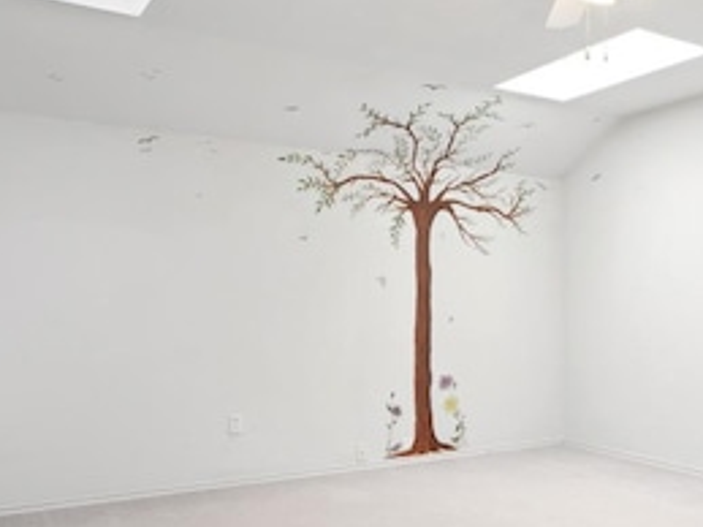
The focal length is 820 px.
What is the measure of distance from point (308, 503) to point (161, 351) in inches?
50.8

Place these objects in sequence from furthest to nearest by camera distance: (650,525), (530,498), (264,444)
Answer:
(264,444)
(530,498)
(650,525)

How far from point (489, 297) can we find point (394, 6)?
9.12ft

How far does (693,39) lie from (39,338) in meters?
3.89

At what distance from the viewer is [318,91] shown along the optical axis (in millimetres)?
5035

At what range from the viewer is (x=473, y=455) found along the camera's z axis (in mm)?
5895

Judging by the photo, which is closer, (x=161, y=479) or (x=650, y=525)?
(x=650, y=525)

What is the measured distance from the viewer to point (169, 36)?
4.41 m

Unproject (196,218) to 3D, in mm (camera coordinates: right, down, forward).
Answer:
(-886, -261, 5386)

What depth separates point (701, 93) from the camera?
16.2 ft

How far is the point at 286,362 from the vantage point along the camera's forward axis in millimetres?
5523

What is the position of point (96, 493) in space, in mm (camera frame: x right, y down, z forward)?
(-1400, 1323, 5089)

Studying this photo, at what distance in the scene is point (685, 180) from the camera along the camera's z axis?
5.13 metres

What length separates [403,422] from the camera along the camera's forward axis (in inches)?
227

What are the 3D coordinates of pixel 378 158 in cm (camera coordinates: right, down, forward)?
(22, -70, 572)

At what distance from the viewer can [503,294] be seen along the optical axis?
6111 mm

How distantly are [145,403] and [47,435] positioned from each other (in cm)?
52

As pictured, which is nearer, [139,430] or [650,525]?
[650,525]

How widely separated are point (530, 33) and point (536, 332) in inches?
110

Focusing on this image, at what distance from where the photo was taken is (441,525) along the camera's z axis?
163 inches

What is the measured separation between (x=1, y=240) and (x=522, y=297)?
3361 mm

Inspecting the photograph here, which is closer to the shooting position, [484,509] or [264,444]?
[484,509]

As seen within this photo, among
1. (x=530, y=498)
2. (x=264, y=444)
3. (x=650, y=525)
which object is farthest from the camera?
(x=264, y=444)
